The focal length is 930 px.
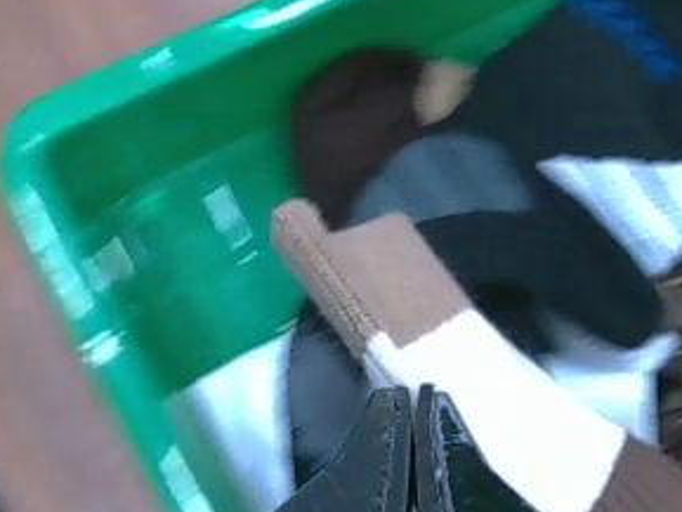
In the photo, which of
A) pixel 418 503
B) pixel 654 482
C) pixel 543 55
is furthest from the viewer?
pixel 543 55

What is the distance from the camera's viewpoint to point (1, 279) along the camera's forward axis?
0.966 feet

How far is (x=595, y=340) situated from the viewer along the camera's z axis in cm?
23.9

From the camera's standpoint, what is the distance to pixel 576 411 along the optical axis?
189 millimetres

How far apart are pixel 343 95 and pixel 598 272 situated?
0.089 m

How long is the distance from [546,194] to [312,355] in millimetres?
76

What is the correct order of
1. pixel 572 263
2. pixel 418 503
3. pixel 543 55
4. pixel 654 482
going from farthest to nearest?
pixel 543 55
pixel 572 263
pixel 654 482
pixel 418 503

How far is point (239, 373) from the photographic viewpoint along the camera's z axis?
0.274 m

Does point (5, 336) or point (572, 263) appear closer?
point (572, 263)

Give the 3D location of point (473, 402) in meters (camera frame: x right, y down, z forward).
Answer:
(0.027, 0.029, 0.185)

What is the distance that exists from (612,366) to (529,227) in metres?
0.047

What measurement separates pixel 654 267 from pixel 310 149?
10.6cm

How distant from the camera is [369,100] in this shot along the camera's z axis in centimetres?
27.0

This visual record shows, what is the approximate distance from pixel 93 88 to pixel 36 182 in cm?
2.7

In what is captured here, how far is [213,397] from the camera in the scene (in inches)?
10.53

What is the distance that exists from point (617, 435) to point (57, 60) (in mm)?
212

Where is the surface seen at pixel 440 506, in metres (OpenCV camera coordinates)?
(0.010, 0.025, 0.091)

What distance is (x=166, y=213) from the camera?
296mm

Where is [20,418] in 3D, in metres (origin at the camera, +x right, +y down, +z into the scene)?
(-0.097, 0.049, 0.288)

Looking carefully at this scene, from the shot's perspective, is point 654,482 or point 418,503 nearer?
point 418,503

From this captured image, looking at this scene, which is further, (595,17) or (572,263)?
(595,17)

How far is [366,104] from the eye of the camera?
0.883ft

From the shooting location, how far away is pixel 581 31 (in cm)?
27.8
